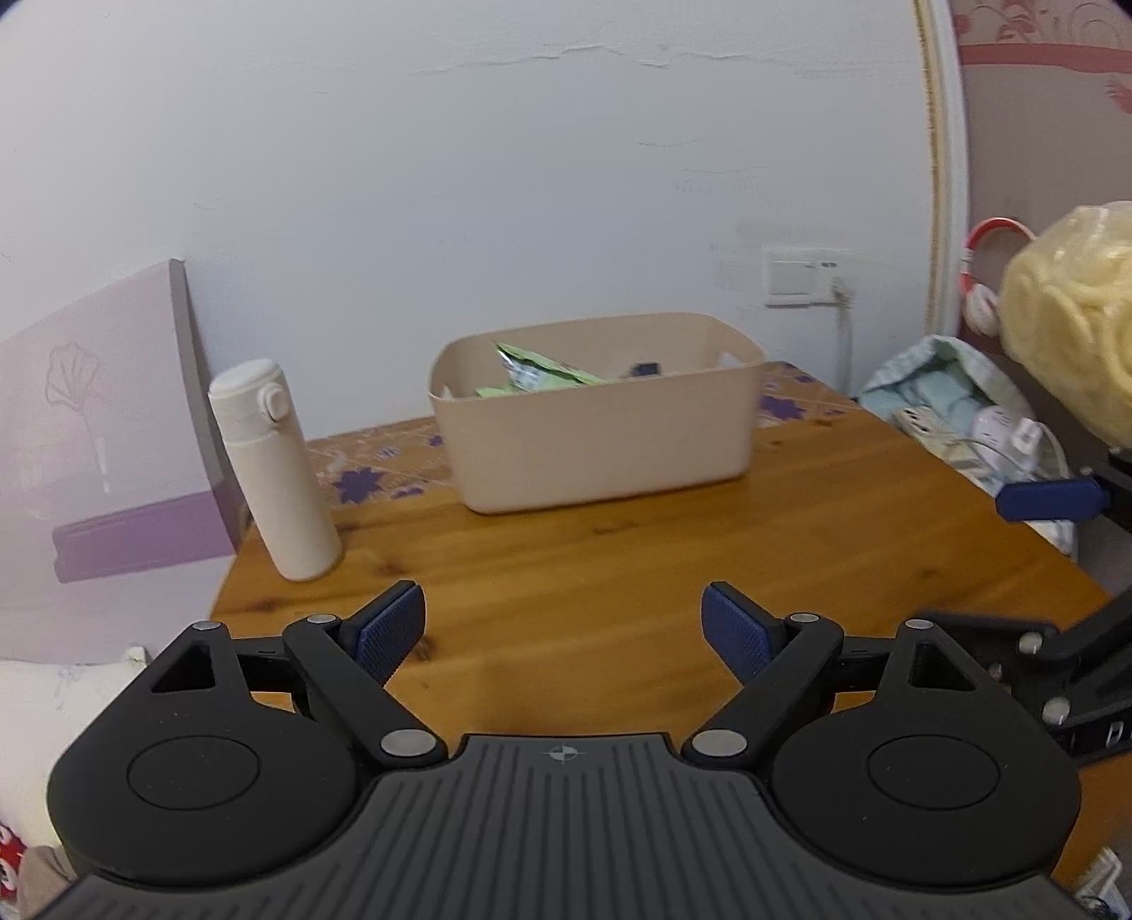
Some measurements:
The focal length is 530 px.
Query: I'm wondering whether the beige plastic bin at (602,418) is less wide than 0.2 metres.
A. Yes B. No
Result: B.
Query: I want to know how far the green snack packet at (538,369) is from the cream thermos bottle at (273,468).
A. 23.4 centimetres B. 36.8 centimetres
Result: A.
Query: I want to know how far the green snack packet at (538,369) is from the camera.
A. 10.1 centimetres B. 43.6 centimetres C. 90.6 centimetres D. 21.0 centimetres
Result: B.
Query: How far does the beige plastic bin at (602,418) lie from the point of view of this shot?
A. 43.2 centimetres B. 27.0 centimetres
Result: A.
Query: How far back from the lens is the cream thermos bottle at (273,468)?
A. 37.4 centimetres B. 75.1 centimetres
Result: A.
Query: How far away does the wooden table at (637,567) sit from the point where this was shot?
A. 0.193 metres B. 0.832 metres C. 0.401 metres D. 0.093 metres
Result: C.
